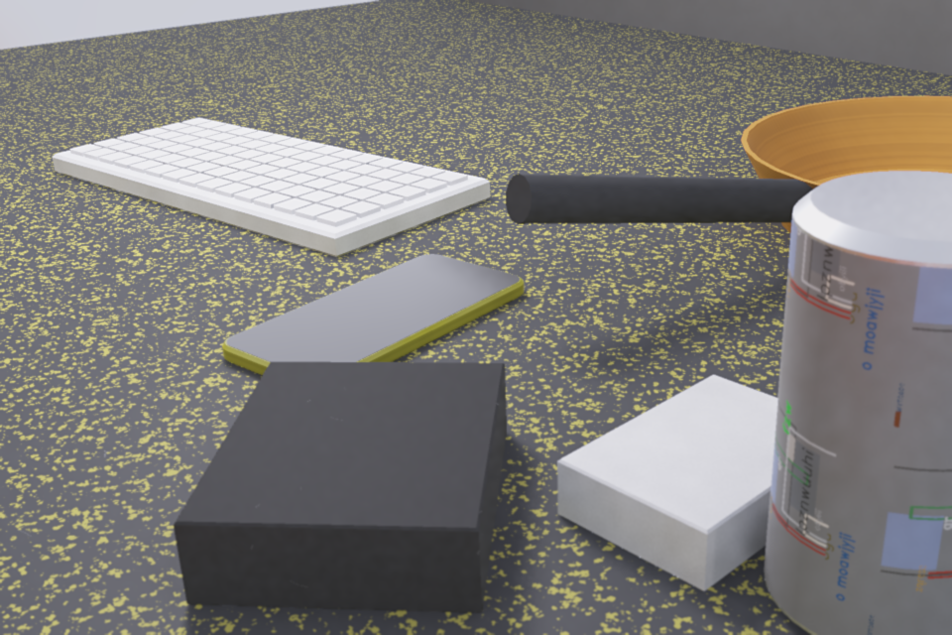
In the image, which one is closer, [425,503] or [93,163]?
[425,503]

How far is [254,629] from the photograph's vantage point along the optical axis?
0.326 metres

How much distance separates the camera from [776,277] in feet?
1.848

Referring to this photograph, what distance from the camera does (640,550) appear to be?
349mm

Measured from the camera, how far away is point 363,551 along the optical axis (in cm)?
32.3

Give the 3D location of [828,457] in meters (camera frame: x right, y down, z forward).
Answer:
(0.091, 0.036, 0.287)

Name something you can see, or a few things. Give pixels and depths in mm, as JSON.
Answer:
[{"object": "box", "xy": [680, 481], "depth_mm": 350}, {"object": "keyboard", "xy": [275, 184], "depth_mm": 691}]

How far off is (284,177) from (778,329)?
34.1 centimetres

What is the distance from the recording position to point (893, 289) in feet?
0.852

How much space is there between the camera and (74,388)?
477 mm

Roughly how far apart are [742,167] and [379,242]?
26.6 centimetres

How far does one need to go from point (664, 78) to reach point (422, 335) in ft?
1.966

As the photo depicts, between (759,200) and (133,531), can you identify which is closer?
(133,531)

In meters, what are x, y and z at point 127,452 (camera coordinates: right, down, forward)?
(-0.134, 0.052, 0.424)

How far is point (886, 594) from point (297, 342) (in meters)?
0.281

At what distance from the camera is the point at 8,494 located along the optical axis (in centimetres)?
40.0

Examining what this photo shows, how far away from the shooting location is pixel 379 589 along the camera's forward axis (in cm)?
32.8

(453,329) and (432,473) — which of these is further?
(453,329)
